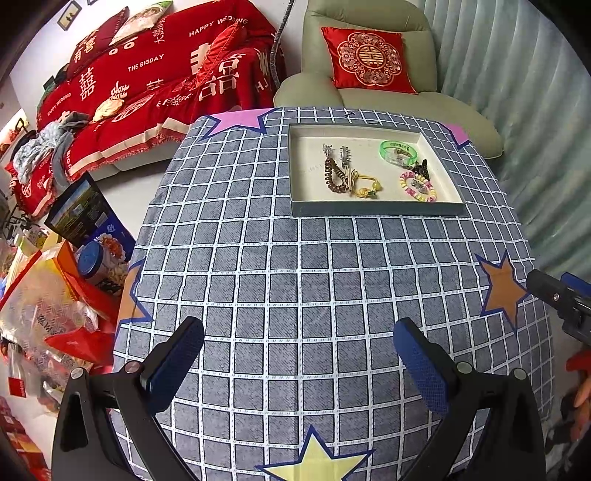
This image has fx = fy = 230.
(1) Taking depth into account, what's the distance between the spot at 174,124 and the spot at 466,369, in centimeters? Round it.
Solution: 115 cm
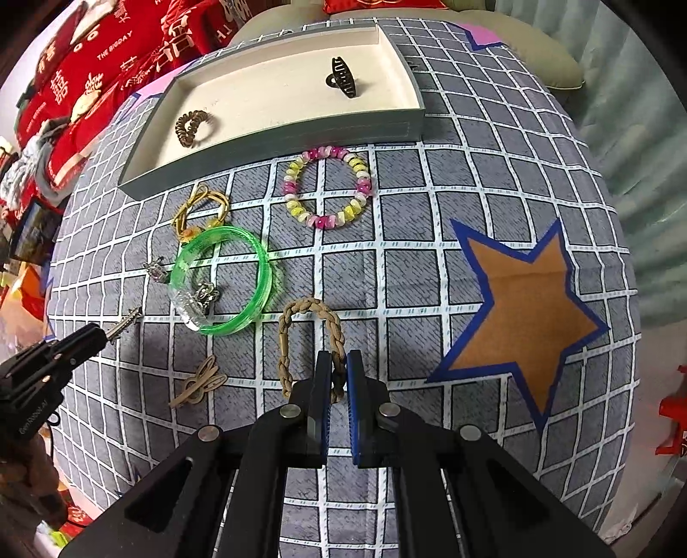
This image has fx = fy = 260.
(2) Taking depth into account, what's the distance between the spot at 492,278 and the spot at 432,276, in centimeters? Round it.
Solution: 4 cm
